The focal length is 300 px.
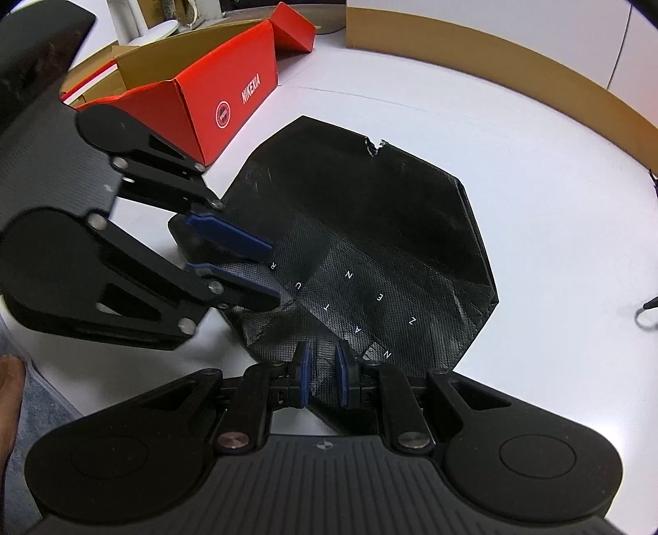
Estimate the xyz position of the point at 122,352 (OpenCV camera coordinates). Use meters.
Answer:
(-0.148, 0.054, 0.182)

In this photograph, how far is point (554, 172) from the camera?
10.62 inches

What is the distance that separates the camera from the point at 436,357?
15.2cm

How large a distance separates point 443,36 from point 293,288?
0.51m

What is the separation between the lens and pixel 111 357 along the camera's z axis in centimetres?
18.1

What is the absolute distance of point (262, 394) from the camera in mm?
77

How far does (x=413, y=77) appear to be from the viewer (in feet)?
1.27

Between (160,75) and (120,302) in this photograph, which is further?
(160,75)

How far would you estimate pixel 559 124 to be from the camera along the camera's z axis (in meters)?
0.34

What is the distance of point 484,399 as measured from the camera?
0.07 metres

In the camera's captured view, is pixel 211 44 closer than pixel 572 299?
No

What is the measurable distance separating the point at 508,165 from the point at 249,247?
11.20 inches

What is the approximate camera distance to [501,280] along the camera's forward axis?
20.1 centimetres

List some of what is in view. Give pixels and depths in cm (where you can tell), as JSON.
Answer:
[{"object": "black shopping bag", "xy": [362, 247]}, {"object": "red box", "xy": [214, 95], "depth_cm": 23.9}, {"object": "white desk", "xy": [555, 198], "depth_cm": 24.8}]

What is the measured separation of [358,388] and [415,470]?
0.158 feet

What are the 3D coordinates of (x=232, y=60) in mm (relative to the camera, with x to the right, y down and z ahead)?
(-94, -223, 242)

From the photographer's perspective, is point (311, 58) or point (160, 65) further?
point (311, 58)

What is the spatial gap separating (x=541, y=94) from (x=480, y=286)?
0.48 meters
